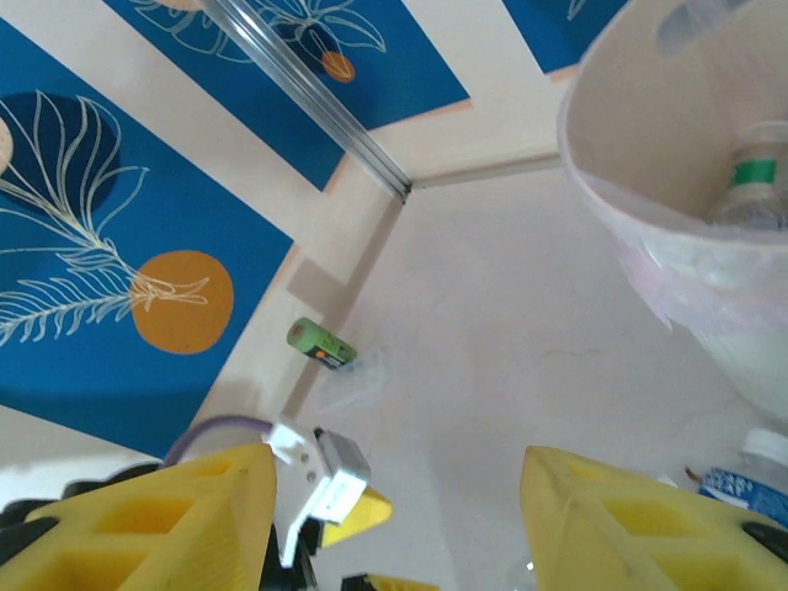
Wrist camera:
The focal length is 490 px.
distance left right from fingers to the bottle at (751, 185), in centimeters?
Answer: 25.5 right
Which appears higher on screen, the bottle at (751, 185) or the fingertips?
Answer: the bottle at (751, 185)
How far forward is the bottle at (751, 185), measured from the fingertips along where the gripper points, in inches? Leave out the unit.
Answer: 10.9
